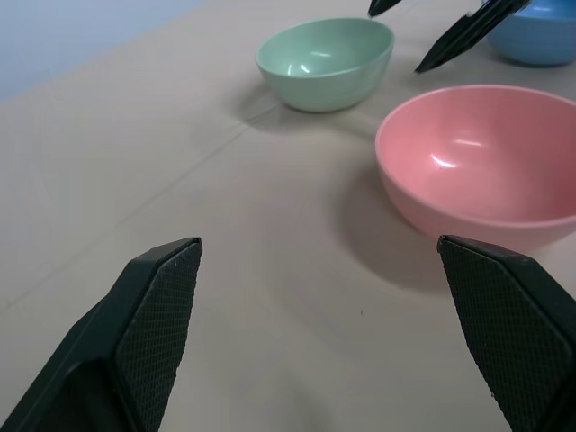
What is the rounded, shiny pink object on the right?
It is a bowl.

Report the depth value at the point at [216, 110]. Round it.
15 inches.

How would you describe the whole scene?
A pale, plain surface holds a few bowls in pastel colors, grouped toward the top and right of the view. Two black fingers with a textured surface reach in from the bottom corners, and other dark, pointed tips show near the top right. Much of the left side of the surface is empty.

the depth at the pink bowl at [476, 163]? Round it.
10 inches.

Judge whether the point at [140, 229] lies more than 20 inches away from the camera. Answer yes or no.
No.

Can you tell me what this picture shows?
Colorful bowls sit on a pale surface, seen from a gripper whose dark, textured fingers show at the bottom of the view.

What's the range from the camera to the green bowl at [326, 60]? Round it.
16 inches.

